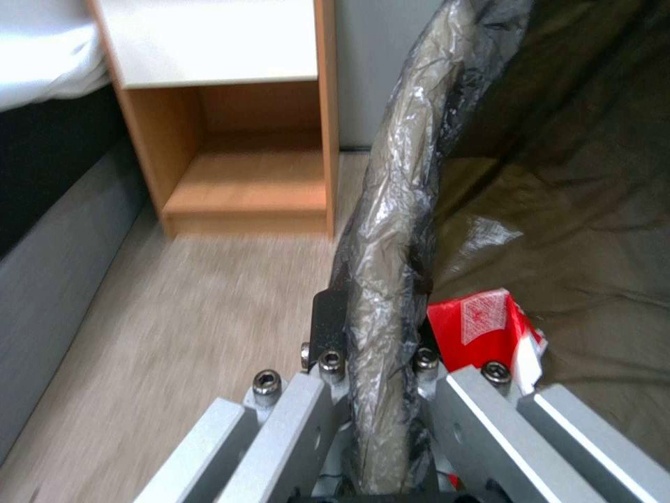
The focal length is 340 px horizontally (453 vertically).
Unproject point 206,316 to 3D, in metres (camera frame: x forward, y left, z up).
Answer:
(0.605, 0.228, -0.088)

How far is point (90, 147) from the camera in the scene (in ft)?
1.957

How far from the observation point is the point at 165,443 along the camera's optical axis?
1.550 feet

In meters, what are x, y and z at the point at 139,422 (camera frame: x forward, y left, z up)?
(0.492, 0.285, -0.189)

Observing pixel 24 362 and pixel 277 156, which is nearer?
pixel 24 362

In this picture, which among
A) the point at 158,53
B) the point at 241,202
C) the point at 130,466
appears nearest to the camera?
the point at 130,466

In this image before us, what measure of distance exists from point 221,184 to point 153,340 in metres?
0.282

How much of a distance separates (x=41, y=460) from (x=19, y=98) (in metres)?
0.368

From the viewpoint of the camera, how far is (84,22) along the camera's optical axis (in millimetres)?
522

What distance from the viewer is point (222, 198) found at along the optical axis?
2.340 ft

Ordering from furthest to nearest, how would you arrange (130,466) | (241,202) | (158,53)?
1. (241,202)
2. (158,53)
3. (130,466)

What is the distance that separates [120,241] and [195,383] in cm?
34.2

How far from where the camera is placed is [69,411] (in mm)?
506

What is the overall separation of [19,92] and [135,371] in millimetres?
329

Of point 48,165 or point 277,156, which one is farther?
point 277,156

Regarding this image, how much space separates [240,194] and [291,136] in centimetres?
20.1

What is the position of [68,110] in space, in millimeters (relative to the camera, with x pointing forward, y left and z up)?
(549, 433, 169)

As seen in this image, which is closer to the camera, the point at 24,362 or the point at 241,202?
the point at 24,362

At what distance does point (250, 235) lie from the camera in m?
0.730

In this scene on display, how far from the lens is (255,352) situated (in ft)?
1.823

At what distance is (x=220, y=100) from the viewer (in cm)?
84.5

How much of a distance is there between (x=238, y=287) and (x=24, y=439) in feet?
1.128

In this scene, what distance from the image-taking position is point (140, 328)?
592 millimetres
